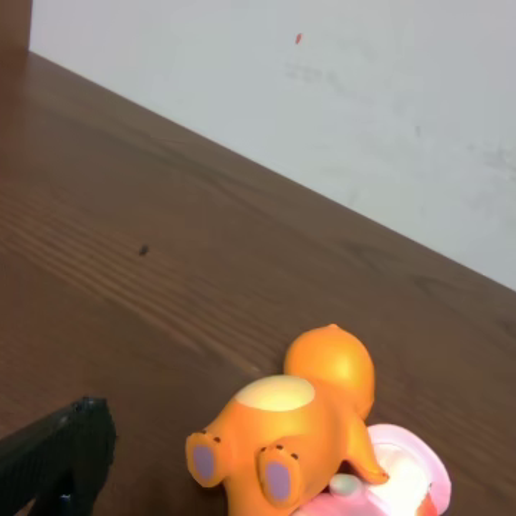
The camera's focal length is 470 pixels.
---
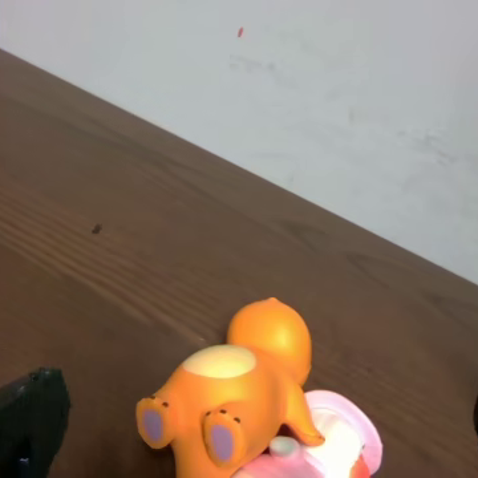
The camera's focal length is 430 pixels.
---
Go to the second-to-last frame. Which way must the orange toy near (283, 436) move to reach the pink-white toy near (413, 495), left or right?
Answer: right
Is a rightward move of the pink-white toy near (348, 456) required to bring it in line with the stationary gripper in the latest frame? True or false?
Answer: false
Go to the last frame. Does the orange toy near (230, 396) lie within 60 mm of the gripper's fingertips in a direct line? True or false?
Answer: false
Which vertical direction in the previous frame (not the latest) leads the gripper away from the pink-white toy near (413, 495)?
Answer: up
